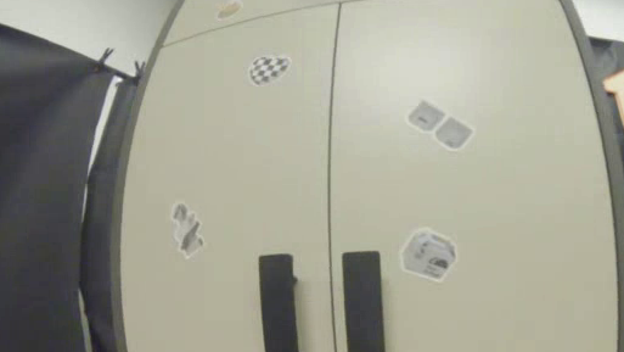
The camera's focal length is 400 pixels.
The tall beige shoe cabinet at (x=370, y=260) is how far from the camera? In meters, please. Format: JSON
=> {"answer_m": 0.285}
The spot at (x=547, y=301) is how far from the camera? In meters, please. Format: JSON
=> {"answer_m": 0.258}
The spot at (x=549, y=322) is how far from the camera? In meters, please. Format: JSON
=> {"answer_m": 0.252}
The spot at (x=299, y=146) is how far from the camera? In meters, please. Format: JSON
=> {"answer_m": 0.371}
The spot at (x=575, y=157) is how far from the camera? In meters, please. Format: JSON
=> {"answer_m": 0.288}
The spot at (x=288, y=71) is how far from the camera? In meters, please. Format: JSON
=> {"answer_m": 0.408}
